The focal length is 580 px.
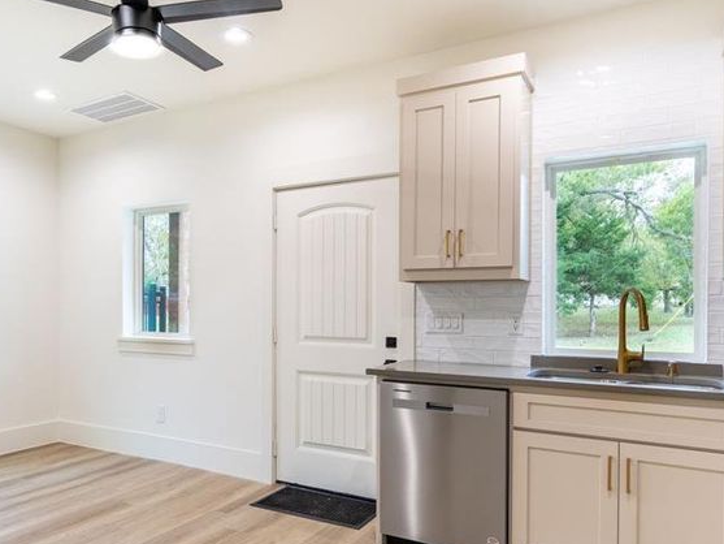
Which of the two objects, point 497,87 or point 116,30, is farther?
point 497,87

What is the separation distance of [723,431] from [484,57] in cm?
223

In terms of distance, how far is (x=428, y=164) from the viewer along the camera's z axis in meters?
3.20

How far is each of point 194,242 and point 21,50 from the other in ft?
5.58

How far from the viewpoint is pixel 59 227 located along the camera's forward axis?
5033 millimetres

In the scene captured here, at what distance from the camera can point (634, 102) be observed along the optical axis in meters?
3.17

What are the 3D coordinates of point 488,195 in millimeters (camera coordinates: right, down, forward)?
(615, -378, 3076)

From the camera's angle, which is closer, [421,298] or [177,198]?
[421,298]

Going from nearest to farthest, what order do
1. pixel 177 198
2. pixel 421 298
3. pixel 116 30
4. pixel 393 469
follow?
pixel 116 30 → pixel 393 469 → pixel 421 298 → pixel 177 198

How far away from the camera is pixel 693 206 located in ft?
10.2

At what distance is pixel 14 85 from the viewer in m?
3.82

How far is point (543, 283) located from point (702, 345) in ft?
2.48

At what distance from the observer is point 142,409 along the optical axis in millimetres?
4522

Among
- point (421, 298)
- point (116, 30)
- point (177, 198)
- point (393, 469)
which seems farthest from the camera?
point (177, 198)

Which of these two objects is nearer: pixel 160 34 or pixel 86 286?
pixel 160 34

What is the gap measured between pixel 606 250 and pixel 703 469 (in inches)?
48.3

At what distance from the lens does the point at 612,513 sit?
8.25ft

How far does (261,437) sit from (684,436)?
101 inches

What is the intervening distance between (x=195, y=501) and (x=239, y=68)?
279cm

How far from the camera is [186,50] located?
264cm

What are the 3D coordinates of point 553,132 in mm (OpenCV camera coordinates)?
(991, -737, 3311)

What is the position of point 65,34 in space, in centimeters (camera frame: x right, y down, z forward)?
(-168, -135, 316)

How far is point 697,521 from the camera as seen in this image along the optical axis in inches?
94.7
